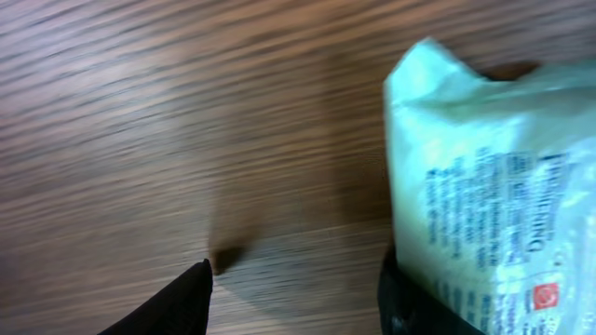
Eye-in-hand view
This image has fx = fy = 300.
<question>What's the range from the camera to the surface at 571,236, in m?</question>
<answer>0.072</answer>
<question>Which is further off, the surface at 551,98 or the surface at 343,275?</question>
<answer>surface at 343,275</answer>
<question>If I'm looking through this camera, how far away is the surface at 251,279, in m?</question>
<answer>0.100</answer>
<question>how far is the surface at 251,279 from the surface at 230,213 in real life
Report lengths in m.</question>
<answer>0.025</answer>
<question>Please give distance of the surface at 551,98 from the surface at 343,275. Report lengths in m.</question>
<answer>0.072</answer>
